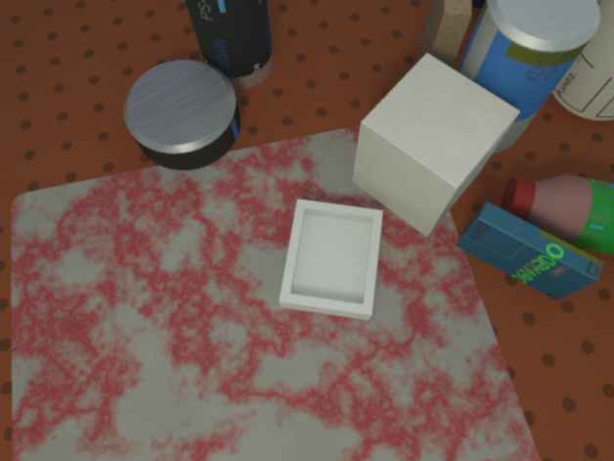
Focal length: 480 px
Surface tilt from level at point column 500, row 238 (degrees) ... 90°
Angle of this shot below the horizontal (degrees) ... 69°
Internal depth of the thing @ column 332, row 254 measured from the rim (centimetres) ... 1.1 cm
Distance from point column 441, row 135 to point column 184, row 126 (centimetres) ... 18.4 cm
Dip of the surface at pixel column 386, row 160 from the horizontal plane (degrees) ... 90°
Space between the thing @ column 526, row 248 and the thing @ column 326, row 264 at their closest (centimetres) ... 5.7 cm
